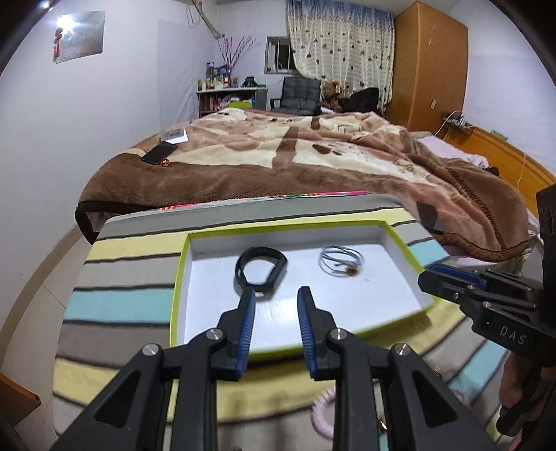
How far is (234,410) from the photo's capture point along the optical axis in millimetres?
131

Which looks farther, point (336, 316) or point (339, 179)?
point (339, 179)

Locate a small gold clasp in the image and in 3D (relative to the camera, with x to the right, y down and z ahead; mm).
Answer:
(352,270), at (97, 40, 254)

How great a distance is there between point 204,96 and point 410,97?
2.204m

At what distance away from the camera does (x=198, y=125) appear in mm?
940

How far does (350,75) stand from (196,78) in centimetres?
177.4

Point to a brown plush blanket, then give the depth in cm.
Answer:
[278,163], 66.7 cm

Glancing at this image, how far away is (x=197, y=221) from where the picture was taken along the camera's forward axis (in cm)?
31.7

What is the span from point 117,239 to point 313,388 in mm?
334

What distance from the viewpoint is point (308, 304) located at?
101 mm

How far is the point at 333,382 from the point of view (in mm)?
152

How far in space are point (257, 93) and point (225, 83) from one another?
0.477 m

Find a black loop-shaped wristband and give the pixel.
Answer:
(261, 272)

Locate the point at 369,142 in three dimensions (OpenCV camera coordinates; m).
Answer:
(0.475, -0.482, 0.925)

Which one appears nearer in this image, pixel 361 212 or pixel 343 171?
pixel 361 212

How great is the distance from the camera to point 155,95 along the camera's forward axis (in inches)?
53.32

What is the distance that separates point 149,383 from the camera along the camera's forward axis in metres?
0.049

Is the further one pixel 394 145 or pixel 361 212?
pixel 394 145

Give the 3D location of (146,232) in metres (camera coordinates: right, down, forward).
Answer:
(-0.200, -0.008, 0.290)

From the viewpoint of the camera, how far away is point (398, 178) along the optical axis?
64.9 centimetres
